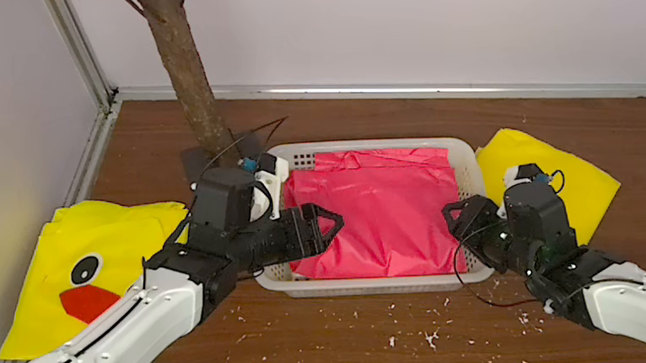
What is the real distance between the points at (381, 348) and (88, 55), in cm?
77.6
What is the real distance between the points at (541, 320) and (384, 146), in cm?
36.3
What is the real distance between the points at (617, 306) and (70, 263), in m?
0.805
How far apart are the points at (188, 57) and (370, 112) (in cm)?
43.7
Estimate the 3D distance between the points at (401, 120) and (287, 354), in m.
0.512
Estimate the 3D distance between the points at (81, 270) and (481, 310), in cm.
63.3
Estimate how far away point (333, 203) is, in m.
0.937
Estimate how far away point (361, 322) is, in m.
0.929
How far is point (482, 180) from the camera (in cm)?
95.8
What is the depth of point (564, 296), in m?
0.658
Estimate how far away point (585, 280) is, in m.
0.641
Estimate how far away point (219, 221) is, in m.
0.673
